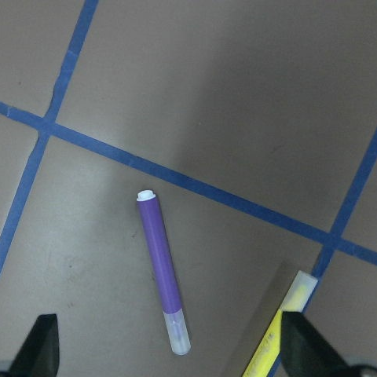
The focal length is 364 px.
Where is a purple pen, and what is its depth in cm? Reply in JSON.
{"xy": [162, 269], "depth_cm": 27.6}
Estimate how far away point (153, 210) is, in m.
0.269
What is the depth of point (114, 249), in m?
0.285
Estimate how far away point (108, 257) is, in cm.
28.6
